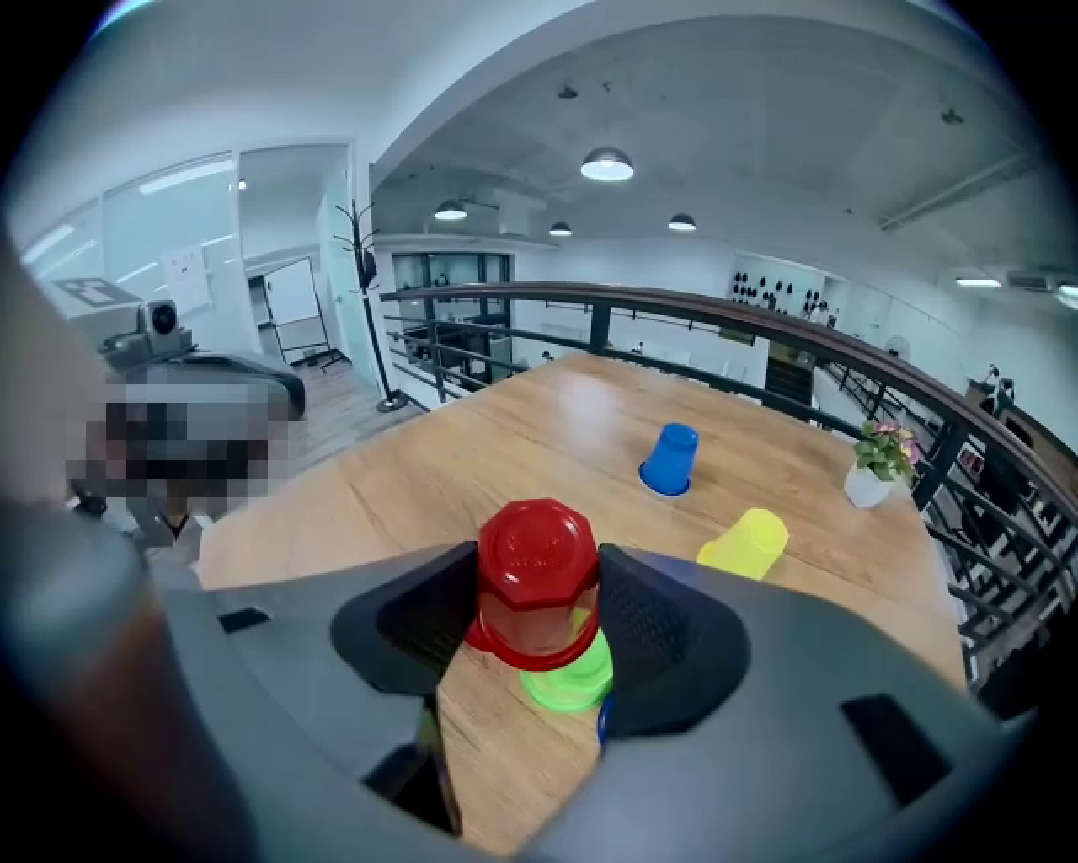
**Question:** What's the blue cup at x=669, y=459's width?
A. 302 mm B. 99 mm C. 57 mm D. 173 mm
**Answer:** C

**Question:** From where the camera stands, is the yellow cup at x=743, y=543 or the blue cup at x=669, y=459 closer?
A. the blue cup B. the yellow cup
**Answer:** B

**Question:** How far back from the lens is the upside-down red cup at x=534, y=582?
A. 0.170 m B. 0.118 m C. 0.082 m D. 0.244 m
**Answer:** C

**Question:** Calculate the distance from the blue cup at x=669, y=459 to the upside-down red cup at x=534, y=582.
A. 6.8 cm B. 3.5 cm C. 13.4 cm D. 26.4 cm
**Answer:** D

